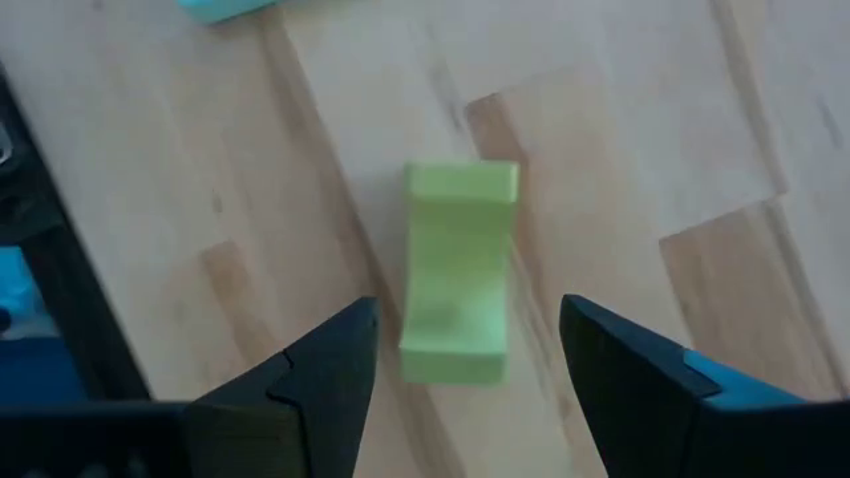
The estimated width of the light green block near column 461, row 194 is 28 millimeters.
